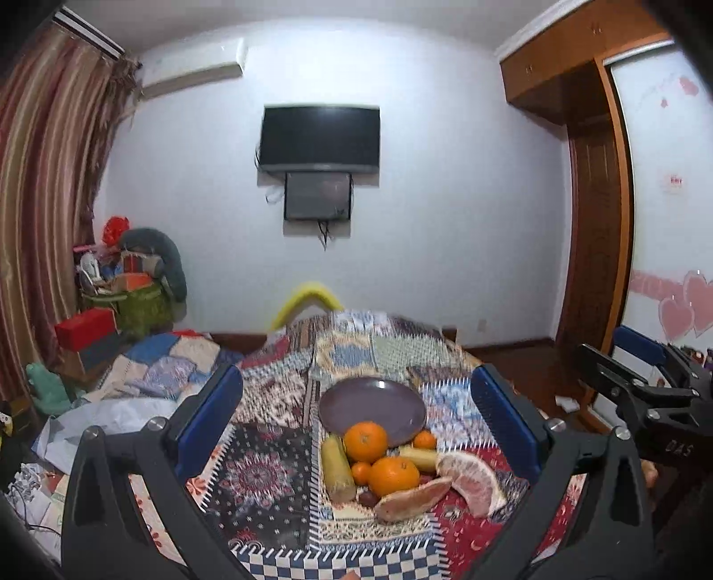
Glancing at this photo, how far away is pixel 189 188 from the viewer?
146.0cm

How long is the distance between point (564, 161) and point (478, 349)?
1856 millimetres

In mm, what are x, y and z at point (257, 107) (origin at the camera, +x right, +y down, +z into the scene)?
(-646, -1165, 1405)

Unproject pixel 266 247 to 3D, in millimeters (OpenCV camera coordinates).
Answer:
(-559, -250, 1618)

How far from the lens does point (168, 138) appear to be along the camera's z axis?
135.5 cm

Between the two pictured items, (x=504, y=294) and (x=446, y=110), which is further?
(x=504, y=294)

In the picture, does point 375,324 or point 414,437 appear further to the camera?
point 375,324

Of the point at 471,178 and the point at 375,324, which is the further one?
the point at 471,178

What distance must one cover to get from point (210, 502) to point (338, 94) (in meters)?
1.95

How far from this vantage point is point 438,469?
29.1 centimetres

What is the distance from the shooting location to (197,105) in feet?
4.38

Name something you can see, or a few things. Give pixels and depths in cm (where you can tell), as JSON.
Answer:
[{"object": "wall TV", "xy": [320, 137], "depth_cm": 144.9}, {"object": "patchwork tablecloth", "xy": [268, 469], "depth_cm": 30.0}, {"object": "empty purple plate", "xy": [372, 405], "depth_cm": 48.8}, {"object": "cluttered green basket", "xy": [134, 304], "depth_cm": 115.4}, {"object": "wooden door", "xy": [595, 250]}]

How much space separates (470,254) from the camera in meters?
1.80

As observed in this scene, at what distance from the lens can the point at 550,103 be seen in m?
1.33

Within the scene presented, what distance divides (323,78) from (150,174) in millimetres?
1353

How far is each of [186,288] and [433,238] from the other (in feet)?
5.46

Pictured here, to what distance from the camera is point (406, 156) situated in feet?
5.24

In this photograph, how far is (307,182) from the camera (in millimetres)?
1497
